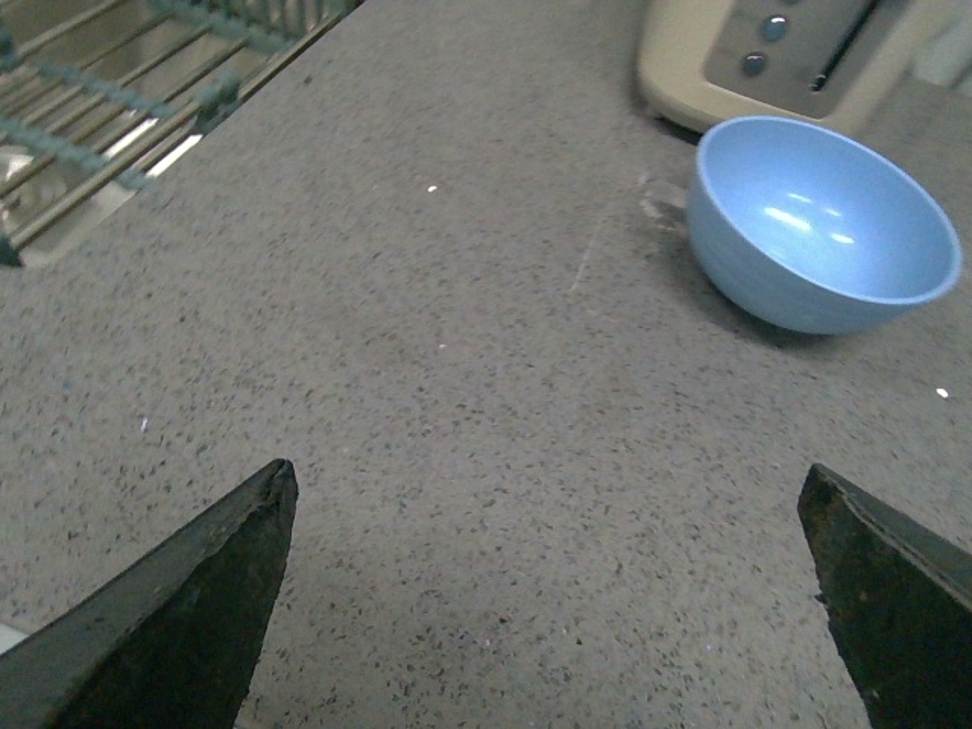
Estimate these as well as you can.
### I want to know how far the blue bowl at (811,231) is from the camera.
Approximately 35.2 cm

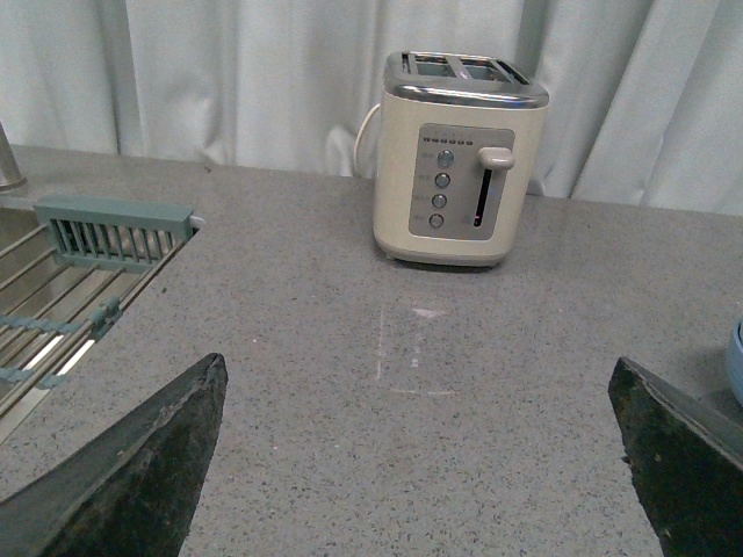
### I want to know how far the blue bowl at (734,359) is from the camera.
Approximately 34.7 cm

